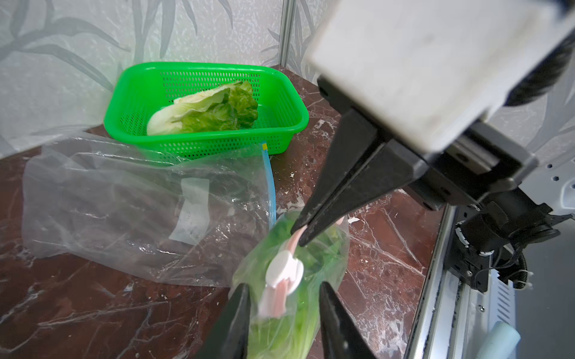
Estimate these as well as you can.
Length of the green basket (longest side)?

About 37.6 centimetres.

